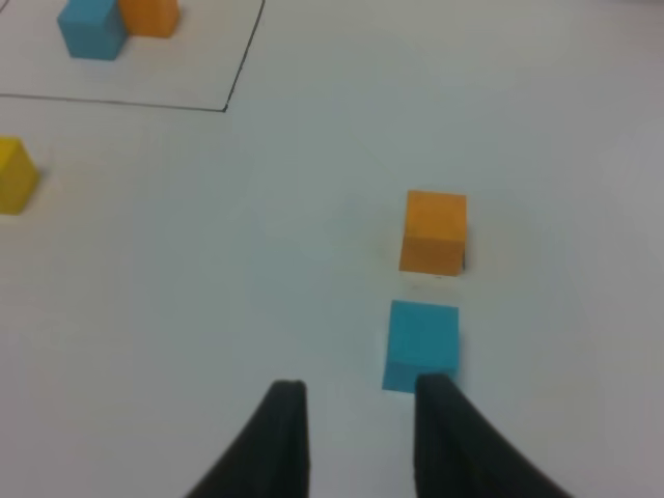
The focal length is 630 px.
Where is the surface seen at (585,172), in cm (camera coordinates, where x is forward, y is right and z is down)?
(50.1, 19.8, -6.1)

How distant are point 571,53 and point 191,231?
394 millimetres

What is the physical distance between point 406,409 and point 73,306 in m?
0.223

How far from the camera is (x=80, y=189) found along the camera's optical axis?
0.478 metres

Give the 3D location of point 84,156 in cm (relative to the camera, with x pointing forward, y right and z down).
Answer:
(49.9, -19.6, -7.4)

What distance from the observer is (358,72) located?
574 mm

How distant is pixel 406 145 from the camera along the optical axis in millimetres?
516

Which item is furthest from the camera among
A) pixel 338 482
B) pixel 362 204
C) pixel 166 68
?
pixel 166 68

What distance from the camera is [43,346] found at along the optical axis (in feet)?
1.298

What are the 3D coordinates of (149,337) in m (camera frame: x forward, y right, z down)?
(0.401, -0.116, 0.055)

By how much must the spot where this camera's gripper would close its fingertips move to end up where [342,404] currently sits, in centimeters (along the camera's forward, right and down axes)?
(25.7, 0.3, 6.2)

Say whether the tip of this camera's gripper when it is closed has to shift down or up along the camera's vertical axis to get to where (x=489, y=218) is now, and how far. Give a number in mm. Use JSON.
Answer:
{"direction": "up", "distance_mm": 53}

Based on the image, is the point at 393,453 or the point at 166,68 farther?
the point at 166,68

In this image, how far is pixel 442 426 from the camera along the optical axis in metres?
0.095

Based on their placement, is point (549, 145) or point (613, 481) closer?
point (613, 481)

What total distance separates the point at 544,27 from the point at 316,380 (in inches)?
17.20

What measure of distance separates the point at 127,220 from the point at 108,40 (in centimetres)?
19.3

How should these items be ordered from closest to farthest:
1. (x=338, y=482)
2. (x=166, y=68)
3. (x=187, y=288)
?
(x=338, y=482)
(x=187, y=288)
(x=166, y=68)

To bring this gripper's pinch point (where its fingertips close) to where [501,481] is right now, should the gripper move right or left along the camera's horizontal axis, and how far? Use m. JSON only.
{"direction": "right", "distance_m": 0.019}

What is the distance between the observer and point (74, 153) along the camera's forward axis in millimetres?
501

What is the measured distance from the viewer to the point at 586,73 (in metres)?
0.580

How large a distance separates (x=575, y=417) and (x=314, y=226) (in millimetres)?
212

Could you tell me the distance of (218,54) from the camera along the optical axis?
583 mm

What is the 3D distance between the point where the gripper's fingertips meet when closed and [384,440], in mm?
258

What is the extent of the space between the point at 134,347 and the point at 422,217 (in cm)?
20.2

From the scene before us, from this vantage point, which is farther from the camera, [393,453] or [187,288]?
[187,288]

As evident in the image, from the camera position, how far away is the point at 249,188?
0.483m
